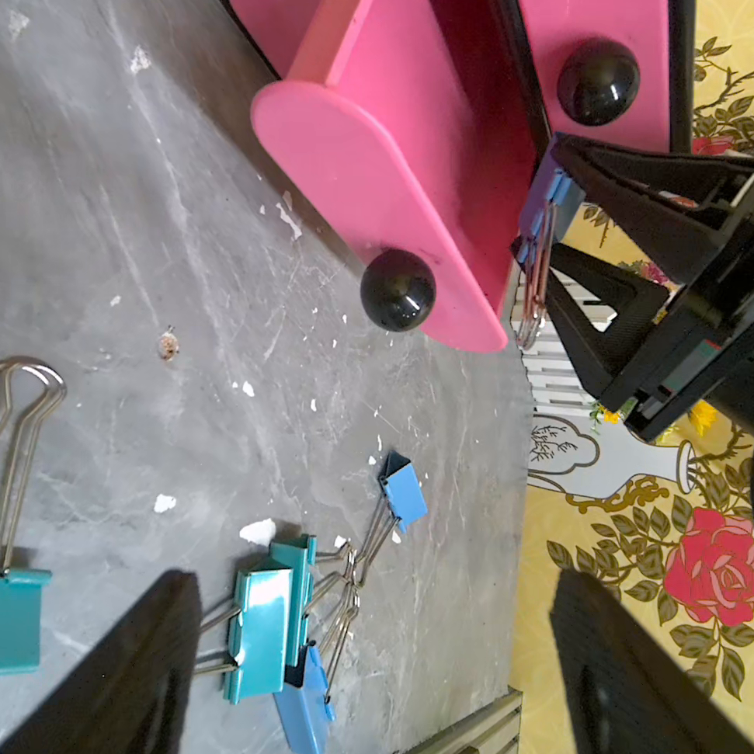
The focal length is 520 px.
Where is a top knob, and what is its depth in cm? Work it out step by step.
Position in the image: (595, 85)
Edges: (564, 67), (634, 99)
Span in the image = sqrt((634 - 564)**2 + (99 - 67)**2) = 77 px
Actual span ~ 2.9 cm
Depth = focal length * actual span / span in the image = 520 * 2.9 / 77 = 19.6 cm
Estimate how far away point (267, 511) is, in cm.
26.2
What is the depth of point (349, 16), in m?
0.15
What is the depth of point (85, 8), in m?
0.18
